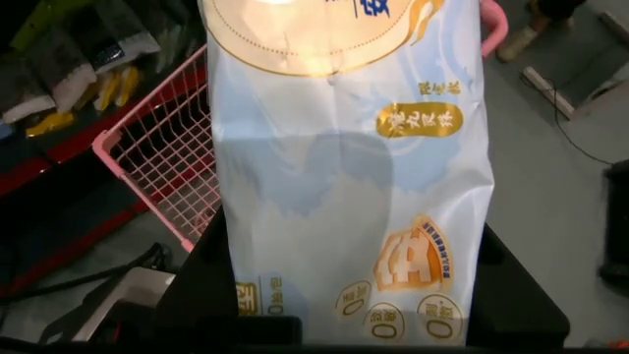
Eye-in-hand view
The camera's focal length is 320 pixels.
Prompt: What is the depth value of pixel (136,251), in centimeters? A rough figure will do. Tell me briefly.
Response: Seen from the camera, pixel (136,251) lies at a depth of 113 cm.

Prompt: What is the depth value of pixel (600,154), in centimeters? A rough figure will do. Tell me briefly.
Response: Seen from the camera, pixel (600,154) lies at a depth of 141 cm.

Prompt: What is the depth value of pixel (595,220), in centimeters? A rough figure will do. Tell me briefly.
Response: Seen from the camera, pixel (595,220) lies at a depth of 134 cm.

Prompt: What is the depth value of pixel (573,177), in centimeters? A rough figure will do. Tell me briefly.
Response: Seen from the camera, pixel (573,177) lies at a depth of 138 cm.

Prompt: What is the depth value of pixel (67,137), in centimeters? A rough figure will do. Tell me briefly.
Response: Seen from the camera, pixel (67,137) lies at a depth of 74 cm.

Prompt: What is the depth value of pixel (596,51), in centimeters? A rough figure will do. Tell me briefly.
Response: Seen from the camera, pixel (596,51) lies at a depth of 158 cm.

